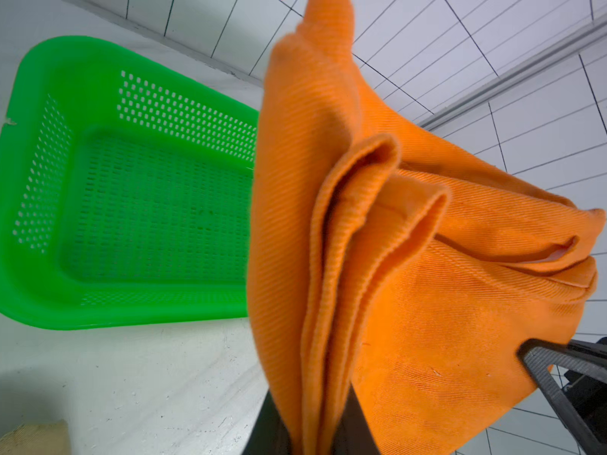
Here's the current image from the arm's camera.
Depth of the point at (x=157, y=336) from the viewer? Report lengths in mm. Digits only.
318
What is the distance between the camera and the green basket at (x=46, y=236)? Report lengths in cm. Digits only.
25.4
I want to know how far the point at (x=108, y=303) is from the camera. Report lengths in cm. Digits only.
24.0
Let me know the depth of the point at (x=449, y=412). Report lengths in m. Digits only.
0.187
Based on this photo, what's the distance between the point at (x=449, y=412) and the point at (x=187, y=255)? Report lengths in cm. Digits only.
33.0
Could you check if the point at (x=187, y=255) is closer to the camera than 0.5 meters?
yes
